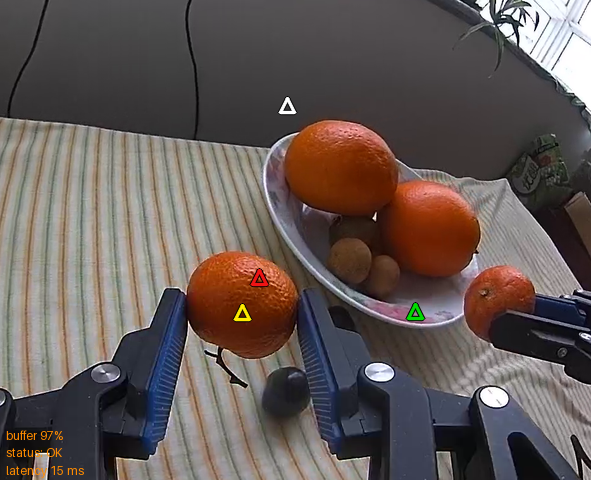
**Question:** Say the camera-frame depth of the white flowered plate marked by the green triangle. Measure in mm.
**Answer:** 224 mm

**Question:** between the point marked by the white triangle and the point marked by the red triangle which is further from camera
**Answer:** The point marked by the white triangle

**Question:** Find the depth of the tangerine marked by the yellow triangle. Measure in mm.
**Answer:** 108 mm

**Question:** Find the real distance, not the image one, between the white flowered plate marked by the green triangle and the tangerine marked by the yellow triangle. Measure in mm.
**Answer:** 147 mm

